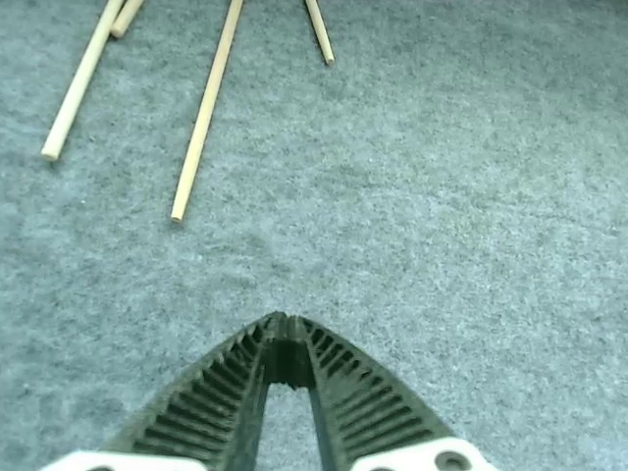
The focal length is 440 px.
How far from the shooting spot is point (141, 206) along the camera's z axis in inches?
7.38

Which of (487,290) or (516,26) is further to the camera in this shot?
(516,26)

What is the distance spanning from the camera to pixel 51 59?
0.205 m

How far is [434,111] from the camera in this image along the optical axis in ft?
0.820

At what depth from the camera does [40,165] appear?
0.603 feet

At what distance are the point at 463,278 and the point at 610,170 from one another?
132mm

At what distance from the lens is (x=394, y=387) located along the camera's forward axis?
0.094m

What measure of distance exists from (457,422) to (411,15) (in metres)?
0.232

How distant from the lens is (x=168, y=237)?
18.5cm

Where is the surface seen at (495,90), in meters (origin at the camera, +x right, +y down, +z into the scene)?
(0.111, -0.085, 0.269)

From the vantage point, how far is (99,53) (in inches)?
8.31

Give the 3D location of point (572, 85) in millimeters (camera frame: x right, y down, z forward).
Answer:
(170, -95, 289)

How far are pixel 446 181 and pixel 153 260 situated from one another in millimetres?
148

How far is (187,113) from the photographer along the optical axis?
0.211 m

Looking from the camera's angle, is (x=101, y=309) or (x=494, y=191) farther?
(x=494, y=191)

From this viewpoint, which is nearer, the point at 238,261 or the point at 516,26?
the point at 238,261

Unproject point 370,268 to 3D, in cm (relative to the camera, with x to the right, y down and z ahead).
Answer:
(2.7, 1.6, 20.0)

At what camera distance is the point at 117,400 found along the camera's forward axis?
0.155m

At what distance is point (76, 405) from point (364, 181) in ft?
0.499

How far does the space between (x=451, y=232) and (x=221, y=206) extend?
0.112 meters

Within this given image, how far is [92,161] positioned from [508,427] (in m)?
0.207
